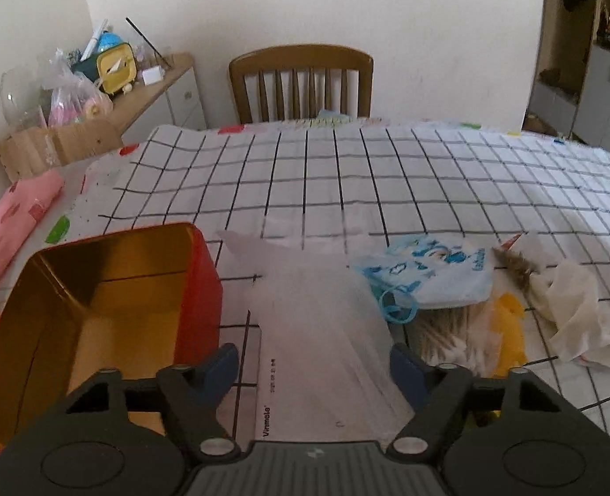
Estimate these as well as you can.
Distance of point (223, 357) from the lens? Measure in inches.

5 in

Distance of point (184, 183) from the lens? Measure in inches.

15 in

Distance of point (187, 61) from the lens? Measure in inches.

36 in

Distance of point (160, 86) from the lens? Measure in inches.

29 in

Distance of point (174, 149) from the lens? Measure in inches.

17 in

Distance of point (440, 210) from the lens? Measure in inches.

13 in

